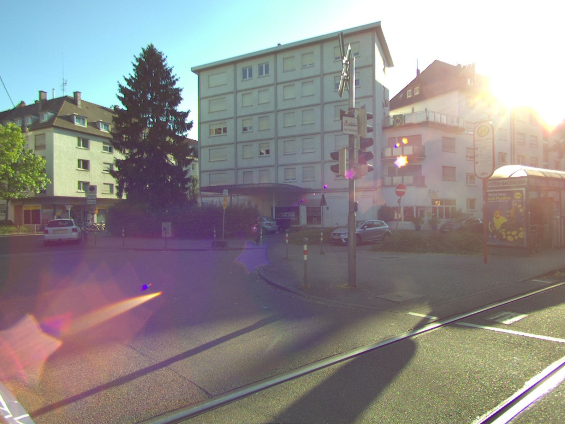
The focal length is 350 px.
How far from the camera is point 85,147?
45.7 metres

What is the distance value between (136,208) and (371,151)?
21.6 meters

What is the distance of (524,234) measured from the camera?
11.5 meters

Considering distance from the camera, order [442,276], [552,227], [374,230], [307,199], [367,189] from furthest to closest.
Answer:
[307,199], [367,189], [374,230], [552,227], [442,276]

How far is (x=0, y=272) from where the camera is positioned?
11847 millimetres

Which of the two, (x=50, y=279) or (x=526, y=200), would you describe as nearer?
(x=50, y=279)

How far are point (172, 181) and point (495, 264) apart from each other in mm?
23247

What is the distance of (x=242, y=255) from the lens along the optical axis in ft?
54.7

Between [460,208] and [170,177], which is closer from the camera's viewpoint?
[170,177]

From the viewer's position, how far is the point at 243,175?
4012cm

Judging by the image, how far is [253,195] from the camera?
33.6 metres

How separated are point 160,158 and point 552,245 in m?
23.5

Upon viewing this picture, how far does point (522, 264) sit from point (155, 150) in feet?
76.1

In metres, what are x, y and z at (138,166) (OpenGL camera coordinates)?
(-11.77, 3.61, -28.41)

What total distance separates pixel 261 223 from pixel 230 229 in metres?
2.37

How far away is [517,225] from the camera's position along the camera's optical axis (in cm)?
1163

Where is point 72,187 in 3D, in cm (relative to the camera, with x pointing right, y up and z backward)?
(-2658, 304, -4372)

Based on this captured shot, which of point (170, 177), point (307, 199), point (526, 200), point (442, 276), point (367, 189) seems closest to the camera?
point (442, 276)

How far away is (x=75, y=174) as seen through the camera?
145ft

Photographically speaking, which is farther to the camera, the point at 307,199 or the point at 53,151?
the point at 53,151

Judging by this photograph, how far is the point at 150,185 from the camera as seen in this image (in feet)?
83.8

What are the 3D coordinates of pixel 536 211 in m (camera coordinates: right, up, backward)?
(9.60, 0.01, -13.61)

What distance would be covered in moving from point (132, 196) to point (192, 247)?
6742mm
